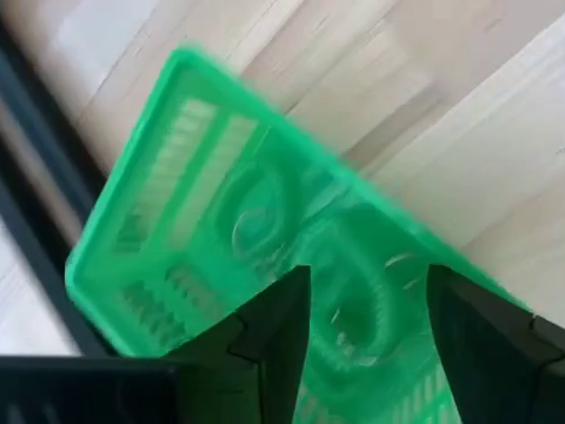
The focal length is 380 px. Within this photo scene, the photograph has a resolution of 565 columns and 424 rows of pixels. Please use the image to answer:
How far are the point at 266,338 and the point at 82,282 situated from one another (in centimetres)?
13.0

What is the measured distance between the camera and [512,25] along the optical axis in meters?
0.132

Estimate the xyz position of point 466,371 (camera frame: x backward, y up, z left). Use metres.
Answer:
(-0.077, -0.034, -0.039)

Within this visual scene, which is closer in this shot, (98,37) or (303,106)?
(303,106)

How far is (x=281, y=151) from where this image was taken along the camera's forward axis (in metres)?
0.174

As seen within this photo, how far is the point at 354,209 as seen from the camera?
160 millimetres

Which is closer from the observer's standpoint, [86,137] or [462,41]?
[462,41]

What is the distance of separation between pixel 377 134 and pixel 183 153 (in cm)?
8.1

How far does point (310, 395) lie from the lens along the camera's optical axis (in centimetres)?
17.1

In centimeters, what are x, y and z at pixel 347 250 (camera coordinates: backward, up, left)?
(-16.3, -1.7, -2.9)

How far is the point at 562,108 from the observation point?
0.127 m

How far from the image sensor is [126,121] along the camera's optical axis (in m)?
0.220

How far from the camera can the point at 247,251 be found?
189 millimetres

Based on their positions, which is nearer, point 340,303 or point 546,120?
point 546,120

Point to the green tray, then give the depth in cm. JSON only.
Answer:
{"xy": [179, 237], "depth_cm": 19.7}

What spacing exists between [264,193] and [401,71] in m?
0.081

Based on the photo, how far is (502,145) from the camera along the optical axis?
0.137 meters

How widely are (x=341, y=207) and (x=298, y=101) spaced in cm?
5.2
